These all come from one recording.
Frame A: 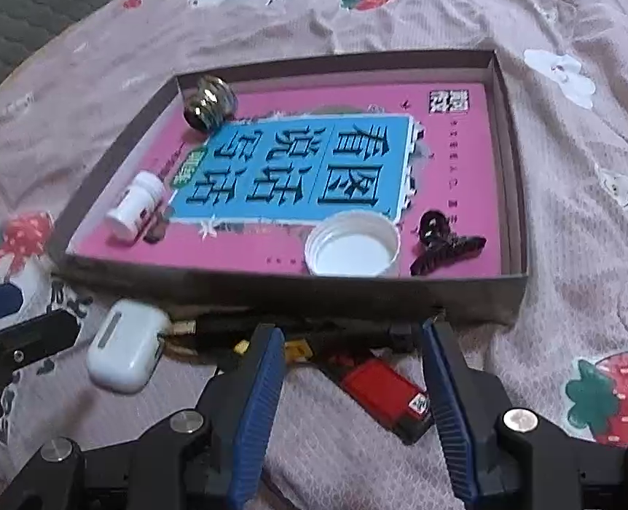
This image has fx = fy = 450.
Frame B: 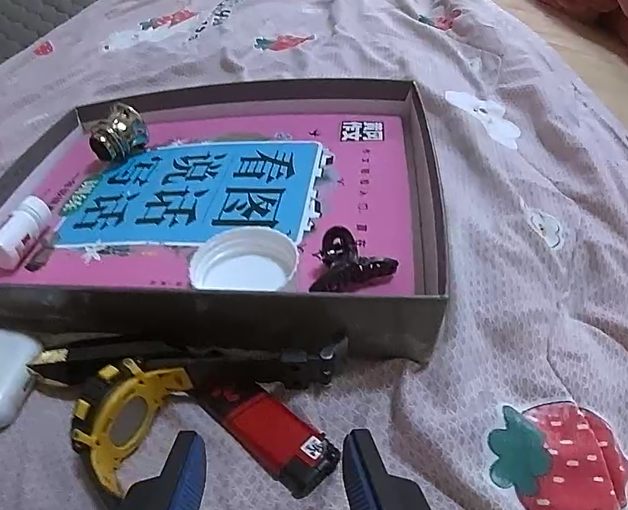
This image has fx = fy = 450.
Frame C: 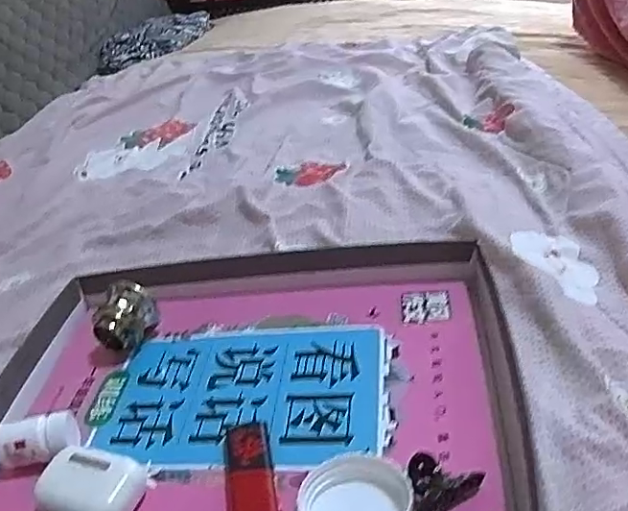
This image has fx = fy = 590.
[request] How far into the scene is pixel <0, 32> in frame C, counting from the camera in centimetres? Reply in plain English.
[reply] About 105.4 cm.
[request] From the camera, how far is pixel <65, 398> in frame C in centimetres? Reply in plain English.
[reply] It's roughly 35.0 cm from the lens.
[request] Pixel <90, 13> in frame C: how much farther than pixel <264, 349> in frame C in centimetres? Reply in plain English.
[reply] 102.8 cm farther.
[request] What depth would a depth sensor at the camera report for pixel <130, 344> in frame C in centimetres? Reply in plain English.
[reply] It's about 38.1 cm away.
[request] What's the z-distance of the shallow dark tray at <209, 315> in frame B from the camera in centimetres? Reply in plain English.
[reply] Maybe 17.9 cm.
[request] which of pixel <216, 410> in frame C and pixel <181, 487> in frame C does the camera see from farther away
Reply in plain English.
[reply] Pixel <216, 410> in frame C is more distant.
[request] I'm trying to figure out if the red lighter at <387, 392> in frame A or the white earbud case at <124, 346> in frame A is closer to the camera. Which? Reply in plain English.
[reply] The red lighter is closer to the camera.
